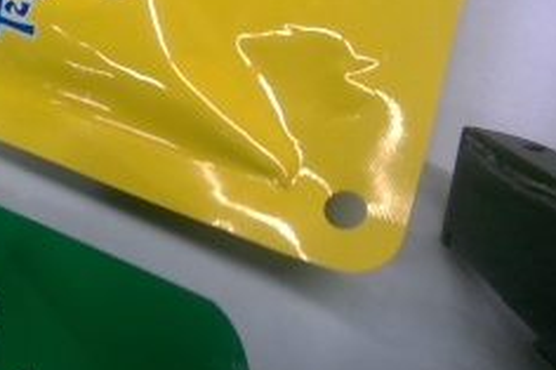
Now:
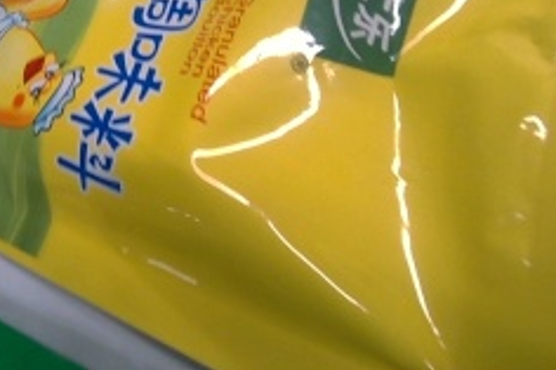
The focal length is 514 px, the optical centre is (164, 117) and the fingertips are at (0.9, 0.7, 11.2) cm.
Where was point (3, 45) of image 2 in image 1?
out of view
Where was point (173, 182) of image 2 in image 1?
[86, 24]
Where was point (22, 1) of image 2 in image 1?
out of view
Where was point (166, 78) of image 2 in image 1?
out of view
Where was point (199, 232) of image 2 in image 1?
[102, 66]
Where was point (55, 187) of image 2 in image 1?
out of view
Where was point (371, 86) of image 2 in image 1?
out of view
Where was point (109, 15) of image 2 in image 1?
out of view
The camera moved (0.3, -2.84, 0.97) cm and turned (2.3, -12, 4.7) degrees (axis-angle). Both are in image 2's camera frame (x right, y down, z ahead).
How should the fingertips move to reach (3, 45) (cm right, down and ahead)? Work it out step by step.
Same point in image 1: out of view, so can't triangulate
Depth ≈ 14.4 cm
Right of the camera = (x − centre x) × depth / focal length = (3 − 164) × 14.4 / 514 = -4.5 cm
Down from the camera = (y − centre y) × depth / focal length = (45 − 117) × 14.4 / 514 = -2.0 cm
Offset = (right, down, depth) − fingertips = (-4.5, -2.0, 14.4) − (0.9, 0.7, 11.2) = (-5.4, -2.7, 3.2) cm
If I closed now, would that point be between the fingertips? no
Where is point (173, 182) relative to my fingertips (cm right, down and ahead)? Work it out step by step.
Same point in image 1: (86, 24)
Lens distortion: small
Without the rotation = (86, 24) rotated by (-2.3, 12, -4.7) degrees = (188, 48)
Disparity in y = 48 − 182 = -134 px
Pixels from centre = 48 − 117 = -69 px
Depth = (focal length × move down − pixels from centre × move ahead) / disparity = (514 × (-2.84) − (-69) × 0.97) / (-134) = (-1459.76 − (-66.93)) / (-134) = -1392.83 / (-134) = 10.4 cm
Right of the camera = (x − centre x) × depth / focal length = (173 − 164) × 10.4 / 514 = 0.2 cm
Down from the camera = (y − centre y) × depth / focal length = (182 − 117) × 10.4 / 514 = 1.3 cm
Offset = (right, down, depth) − fingertips = (0.2, 1.3, 10.4) − (0.9, 0.7, 11.2) = (-0.7, 0.6, -0.8) cm
If I closed now, would that point be between the fingertips? yes
